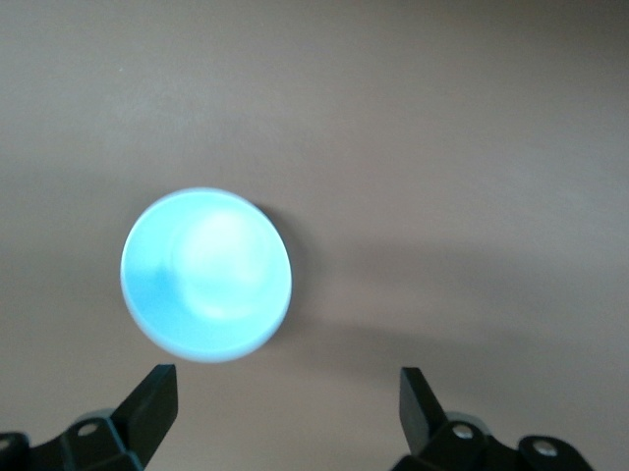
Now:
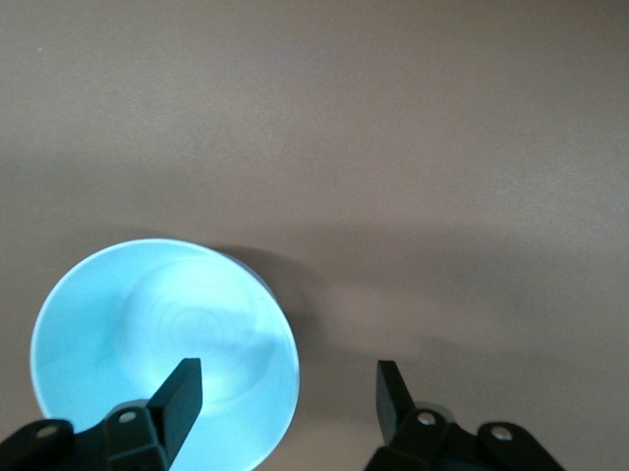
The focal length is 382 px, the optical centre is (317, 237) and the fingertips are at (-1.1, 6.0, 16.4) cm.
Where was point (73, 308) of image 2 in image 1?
[142, 248]
